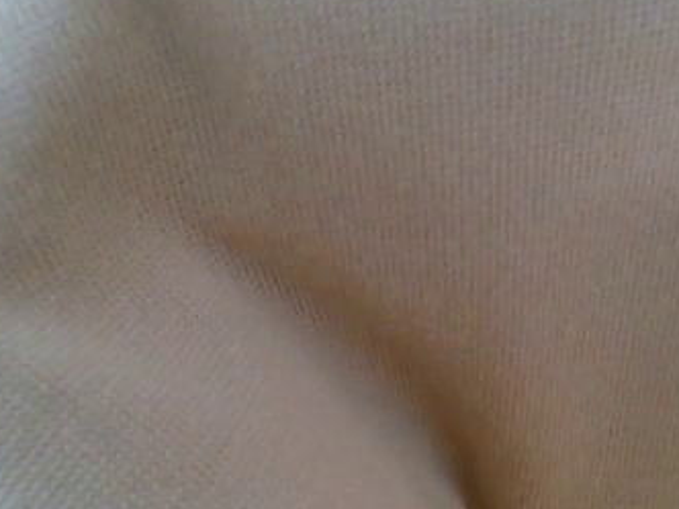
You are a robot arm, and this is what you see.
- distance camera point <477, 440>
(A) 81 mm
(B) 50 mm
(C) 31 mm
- (A)
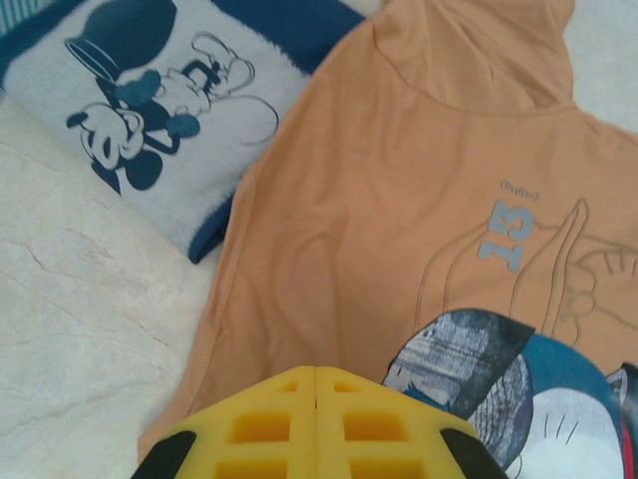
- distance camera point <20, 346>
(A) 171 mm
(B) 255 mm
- (B)
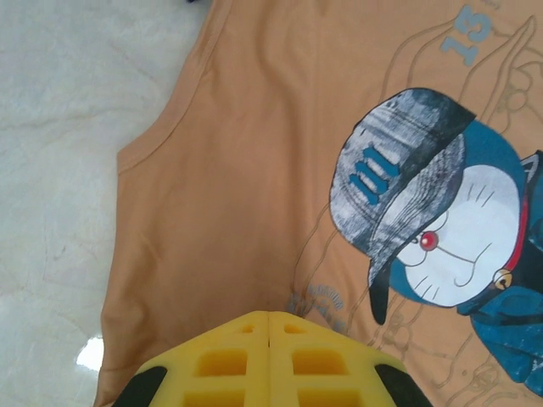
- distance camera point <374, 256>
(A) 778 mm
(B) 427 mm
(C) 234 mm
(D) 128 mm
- (C)
